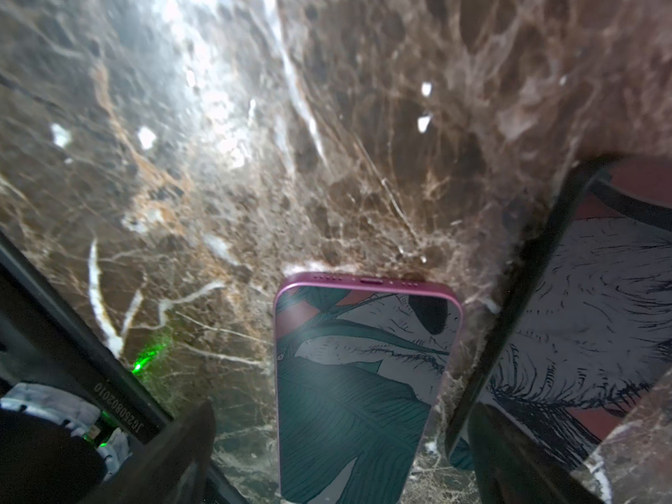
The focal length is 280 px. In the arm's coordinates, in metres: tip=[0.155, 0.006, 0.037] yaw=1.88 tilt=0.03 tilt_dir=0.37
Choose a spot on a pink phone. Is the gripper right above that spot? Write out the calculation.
Pink phone: pixel (364, 333)
Going straight down, the gripper lands at: (339, 356)
Error right in the image ≈ 0.010 m
Error up in the image ≈ 0.012 m
Image right, in the arm's axes = (cos(yaw), sin(yaw)) = (cos(1.88), sin(1.88)) = (-0.304, 0.953)
Image up, in the arm's axes = (-sin(yaw), cos(yaw)) = (-0.953, -0.304)
Move = error right × image right + error up × image up = 0.010 × (-0.304, 0.953) + 0.012 × (-0.953, -0.304) = (-0.014, 0.006) m
Target = tip + move = (0.155, 0.006) + (-0.014, 0.006) = (0.141, 0.012) m
Length of the move = √((-0.014)² + 0.006²) = 0.015 m
Lined up (within 0.02 m)? 0.015 < 0.02, so yes
